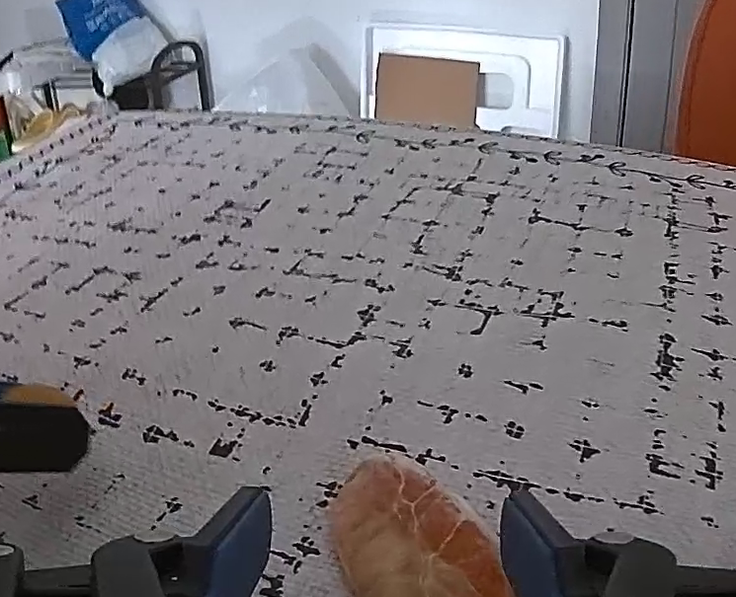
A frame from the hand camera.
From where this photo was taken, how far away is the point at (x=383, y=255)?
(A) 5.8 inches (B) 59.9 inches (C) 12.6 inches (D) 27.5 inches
(C) 12.6 inches
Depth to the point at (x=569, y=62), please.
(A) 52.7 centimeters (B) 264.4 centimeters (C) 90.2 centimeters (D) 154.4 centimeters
(D) 154.4 centimeters
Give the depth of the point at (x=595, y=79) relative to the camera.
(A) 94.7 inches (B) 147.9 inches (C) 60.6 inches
(C) 60.6 inches
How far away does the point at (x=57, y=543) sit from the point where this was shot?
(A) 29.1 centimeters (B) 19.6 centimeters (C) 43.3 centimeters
(B) 19.6 centimeters
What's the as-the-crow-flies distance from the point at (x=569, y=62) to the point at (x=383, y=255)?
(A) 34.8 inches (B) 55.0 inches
(B) 55.0 inches
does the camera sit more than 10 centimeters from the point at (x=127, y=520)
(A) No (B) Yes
(B) Yes
